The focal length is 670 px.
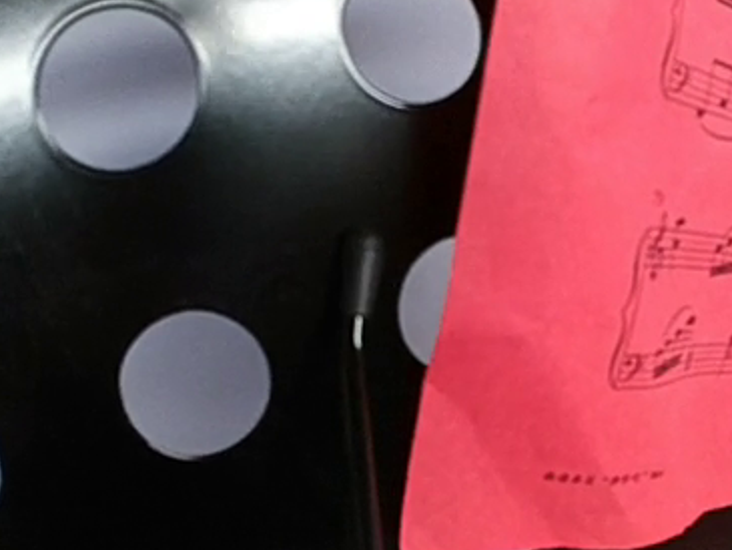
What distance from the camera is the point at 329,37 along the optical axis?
0.093 meters

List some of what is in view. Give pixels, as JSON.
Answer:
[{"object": "thin wire page retainer", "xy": [368, 486]}]

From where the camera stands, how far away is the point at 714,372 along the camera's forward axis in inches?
4.68

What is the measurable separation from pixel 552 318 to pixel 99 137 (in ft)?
0.234

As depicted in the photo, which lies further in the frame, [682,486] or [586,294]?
[682,486]

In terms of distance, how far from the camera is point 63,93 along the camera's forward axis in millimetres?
82

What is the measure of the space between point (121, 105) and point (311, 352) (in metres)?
0.045

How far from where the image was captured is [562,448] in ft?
0.360

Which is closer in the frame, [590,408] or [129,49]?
[129,49]

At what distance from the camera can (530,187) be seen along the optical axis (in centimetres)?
9.6

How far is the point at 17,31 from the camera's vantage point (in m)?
0.079

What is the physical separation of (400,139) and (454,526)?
6.5cm

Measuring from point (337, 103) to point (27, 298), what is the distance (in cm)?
5.2

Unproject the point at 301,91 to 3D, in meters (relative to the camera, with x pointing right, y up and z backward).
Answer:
(-0.009, 0.026, -0.093)

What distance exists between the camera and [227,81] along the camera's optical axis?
3.53 inches

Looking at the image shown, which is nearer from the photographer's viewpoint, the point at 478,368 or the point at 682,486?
the point at 478,368

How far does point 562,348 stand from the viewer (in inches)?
4.08

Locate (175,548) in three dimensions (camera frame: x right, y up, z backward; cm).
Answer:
(-3.1, -4.3, -9.8)
